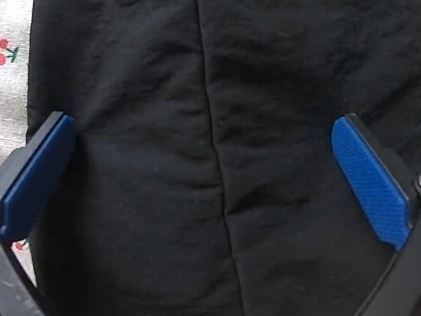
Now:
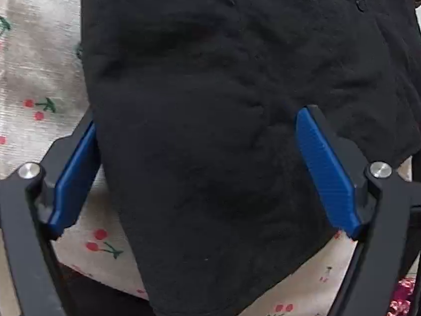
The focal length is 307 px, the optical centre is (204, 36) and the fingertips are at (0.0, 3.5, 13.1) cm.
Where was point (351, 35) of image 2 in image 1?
out of view
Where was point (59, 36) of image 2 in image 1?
[18, 107]
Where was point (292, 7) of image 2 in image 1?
[340, 10]
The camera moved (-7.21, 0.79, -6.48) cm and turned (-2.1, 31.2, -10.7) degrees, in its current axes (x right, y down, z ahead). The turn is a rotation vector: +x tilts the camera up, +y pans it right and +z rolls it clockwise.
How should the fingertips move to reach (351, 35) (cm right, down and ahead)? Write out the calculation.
Match in image 1: out of view, so can't triangulate
Estimated depth: about 25.9 cm
Right of the camera: about 13.5 cm
Down from the camera: about 0.0 cm
From the fingertips = (right, down, depth) - fingertips = (13.5, 0.0, 25.9) - (0.0, 3.5, 13.1) = (13.5, -3.5, 12.8) cm
Would closing now pinch that exact spot? no
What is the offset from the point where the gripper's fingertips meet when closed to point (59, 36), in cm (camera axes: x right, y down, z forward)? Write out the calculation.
Match in image 1: (18, 107)
Lens distortion: too large to triangulate
Estimated depth: about 11.9 cm
Right of the camera: about -6.1 cm
Down from the camera: about 0.0 cm
From the fingertips = (right, down, depth) - fingertips = (-6.1, 0.0, 11.9) - (0.0, 3.5, 13.1) = (-6.1, -3.5, -1.2) cm
Would closing now pinch that exact spot? no
